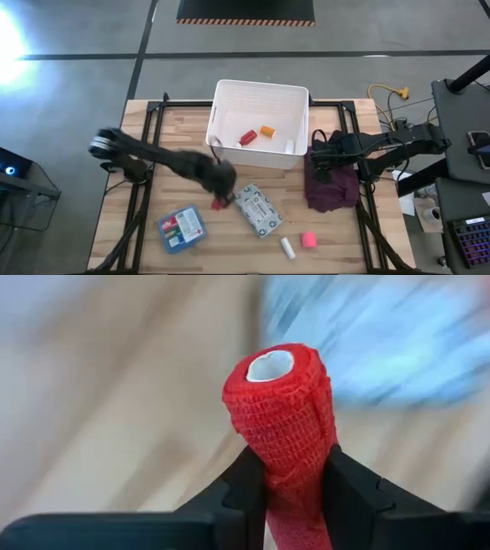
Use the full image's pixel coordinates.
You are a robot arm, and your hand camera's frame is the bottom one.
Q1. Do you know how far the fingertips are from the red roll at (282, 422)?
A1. Roughly 3.6 centimeters.

